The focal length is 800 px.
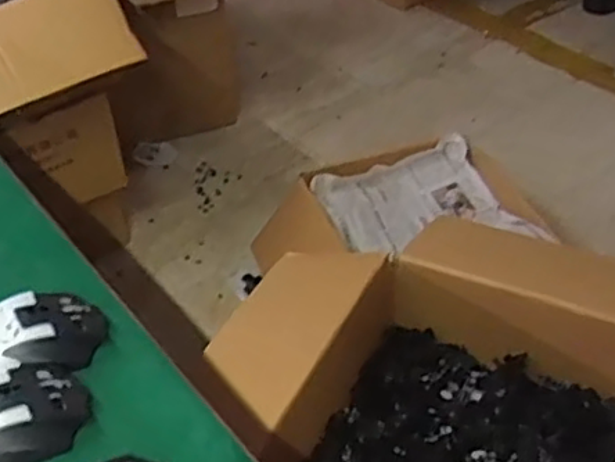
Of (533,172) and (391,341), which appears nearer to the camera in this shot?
(391,341)

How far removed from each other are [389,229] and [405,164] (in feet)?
0.48

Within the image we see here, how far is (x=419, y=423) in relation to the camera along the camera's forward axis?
1.07 metres

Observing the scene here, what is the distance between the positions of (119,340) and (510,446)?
2.003 ft

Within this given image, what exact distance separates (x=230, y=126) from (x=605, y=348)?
1.19 m

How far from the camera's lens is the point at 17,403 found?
52.6 cm

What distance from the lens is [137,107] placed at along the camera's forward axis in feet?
6.15

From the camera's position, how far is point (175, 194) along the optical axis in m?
1.88

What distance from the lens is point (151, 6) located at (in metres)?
1.70

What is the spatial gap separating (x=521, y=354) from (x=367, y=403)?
217 millimetres

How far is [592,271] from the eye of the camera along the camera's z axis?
1.11 metres

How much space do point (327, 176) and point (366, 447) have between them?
653 mm

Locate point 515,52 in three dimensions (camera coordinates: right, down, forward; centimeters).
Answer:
(54.3, -46.5, 217.0)

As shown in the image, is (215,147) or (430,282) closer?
(430,282)

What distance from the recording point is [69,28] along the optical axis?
1.28m

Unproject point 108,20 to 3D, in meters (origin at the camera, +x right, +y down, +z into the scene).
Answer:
(-0.325, -0.343, 1.306)

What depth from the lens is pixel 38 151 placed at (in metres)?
1.42

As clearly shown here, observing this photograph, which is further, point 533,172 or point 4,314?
point 533,172

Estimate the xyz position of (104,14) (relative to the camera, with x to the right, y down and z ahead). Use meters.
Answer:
(-0.330, -0.351, 1.302)

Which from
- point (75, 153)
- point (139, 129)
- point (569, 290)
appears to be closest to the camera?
point (569, 290)

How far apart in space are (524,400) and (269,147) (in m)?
1.05

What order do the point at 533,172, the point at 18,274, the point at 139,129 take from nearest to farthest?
the point at 18,274 → the point at 533,172 → the point at 139,129

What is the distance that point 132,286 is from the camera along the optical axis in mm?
1585
